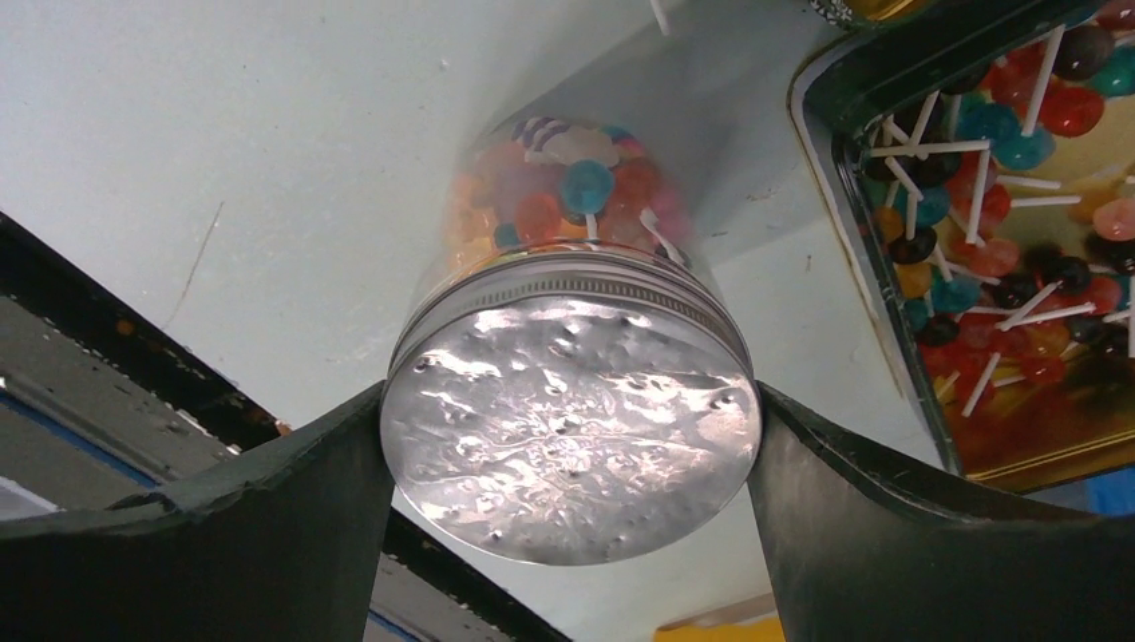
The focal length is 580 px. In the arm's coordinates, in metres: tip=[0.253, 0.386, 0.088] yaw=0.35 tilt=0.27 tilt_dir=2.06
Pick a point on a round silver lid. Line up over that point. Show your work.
Round silver lid: pixel (573, 407)
Going straight down, the gripper lands at: (569, 391)
Error right in the picture ≈ 0.003 m
Error up in the picture ≈ 0.019 m (as if seen from straight overhead; perspective puts the point's pixel below the landing spot)
Picture right, in the arm's axes = (cos(yaw), sin(yaw)) = (cos(0.35), sin(0.35)) = (0.939, 0.343)
Picture up, in the arm's axes = (-sin(yaw), cos(yaw)) = (-0.343, 0.939)
Move = error right * picture right + error up * picture up = 0.003 * (0.939, 0.343) + 0.019 * (-0.343, 0.939) = (-0.004, 0.019) m
New position = tip + move = (0.253, 0.386) + (-0.004, 0.019) = (0.249, 0.405) m
Distance to move = sqrt((-0.004)^2 + 0.019^2) = 0.019 m
Lined up to begin with (within 0.02 m)? 0.019 < 0.02, so yes
